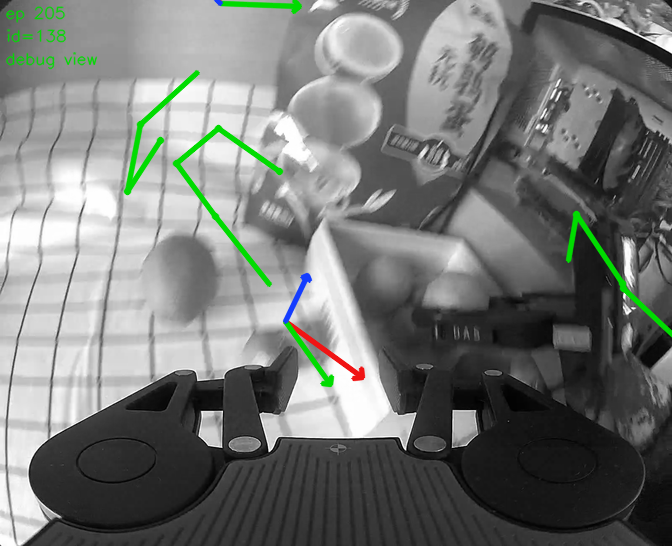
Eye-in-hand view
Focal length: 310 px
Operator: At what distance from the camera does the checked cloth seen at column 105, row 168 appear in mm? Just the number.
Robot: 248
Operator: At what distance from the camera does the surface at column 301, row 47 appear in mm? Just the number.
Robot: 234
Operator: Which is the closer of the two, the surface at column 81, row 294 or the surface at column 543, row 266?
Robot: surface at column 81, row 294
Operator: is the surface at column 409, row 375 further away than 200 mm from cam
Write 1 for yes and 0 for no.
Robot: 0
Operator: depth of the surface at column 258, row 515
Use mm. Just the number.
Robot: 40
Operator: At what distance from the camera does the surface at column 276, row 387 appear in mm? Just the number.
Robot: 101
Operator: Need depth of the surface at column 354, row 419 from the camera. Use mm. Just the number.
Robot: 224
